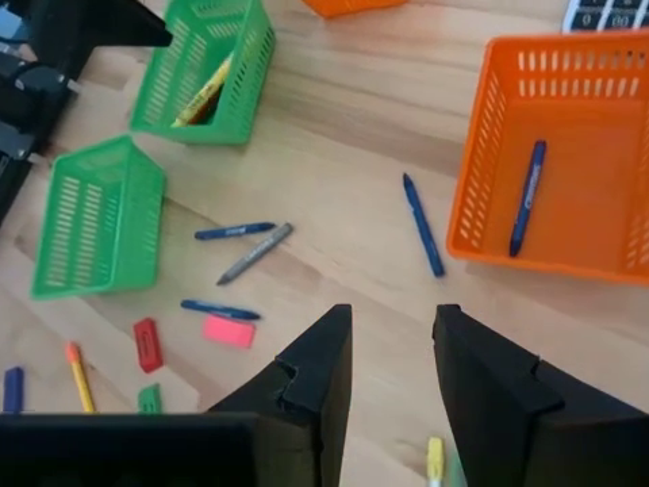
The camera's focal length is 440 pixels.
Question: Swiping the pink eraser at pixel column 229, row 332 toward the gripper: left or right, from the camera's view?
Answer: right

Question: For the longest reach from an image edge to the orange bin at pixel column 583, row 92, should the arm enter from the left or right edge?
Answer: left

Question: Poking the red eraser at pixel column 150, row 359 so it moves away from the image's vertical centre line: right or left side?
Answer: right

